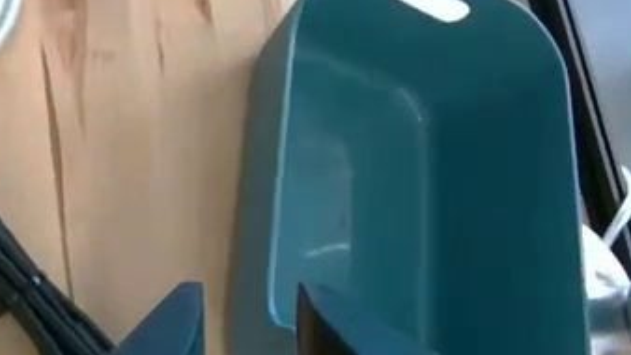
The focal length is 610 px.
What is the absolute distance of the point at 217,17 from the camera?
0.306 m

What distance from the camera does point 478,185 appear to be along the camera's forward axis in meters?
0.337

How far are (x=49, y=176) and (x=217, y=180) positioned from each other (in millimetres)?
78

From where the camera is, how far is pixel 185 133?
0.902 feet

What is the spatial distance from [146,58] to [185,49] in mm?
22

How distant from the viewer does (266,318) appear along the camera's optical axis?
22.8 centimetres

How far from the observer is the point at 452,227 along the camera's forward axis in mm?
340

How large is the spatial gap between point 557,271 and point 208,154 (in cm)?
16.7

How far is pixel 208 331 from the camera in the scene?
25.3cm

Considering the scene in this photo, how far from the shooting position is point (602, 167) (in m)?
0.448

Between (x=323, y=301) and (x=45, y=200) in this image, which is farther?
(x=45, y=200)

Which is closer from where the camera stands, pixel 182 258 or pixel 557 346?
pixel 182 258

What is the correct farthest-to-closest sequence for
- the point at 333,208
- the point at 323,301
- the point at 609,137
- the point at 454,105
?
the point at 609,137 > the point at 454,105 > the point at 333,208 > the point at 323,301

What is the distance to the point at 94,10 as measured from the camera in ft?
0.867

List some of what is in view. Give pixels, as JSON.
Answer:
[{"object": "black cable", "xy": [2, 266]}]

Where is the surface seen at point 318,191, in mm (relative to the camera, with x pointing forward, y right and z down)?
(310, 0, 7)

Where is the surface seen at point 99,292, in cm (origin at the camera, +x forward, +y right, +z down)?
(23.0, -8.6, 4.6)

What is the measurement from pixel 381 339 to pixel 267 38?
25.6 cm
